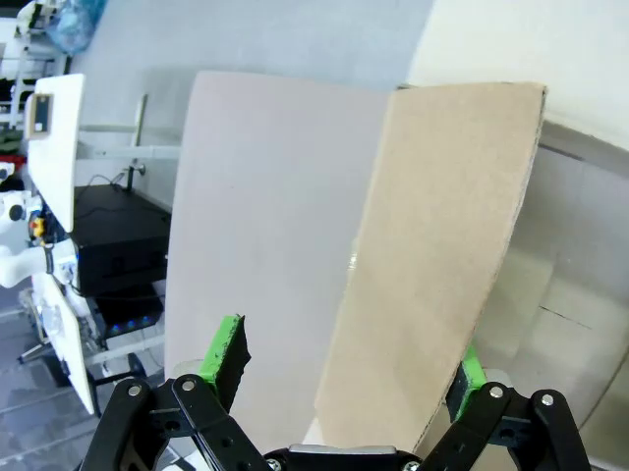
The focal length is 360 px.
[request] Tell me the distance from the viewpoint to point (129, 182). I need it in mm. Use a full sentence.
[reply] The camera sees point (129, 182) at a depth of 1995 millimeters.
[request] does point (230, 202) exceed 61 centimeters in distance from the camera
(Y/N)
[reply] N
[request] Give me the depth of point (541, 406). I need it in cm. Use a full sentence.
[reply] Relative to the camera, point (541, 406) sits at a depth of 8.4 centimeters.
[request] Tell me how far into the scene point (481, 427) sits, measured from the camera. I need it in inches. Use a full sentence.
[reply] The depth of point (481, 427) is 3.1 inches.
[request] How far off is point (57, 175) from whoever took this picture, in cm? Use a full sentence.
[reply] Looking through the camera, point (57, 175) is about 112.9 centimeters away.
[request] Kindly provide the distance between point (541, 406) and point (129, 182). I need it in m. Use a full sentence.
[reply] Point (541, 406) and point (129, 182) are 2.308 meters apart.
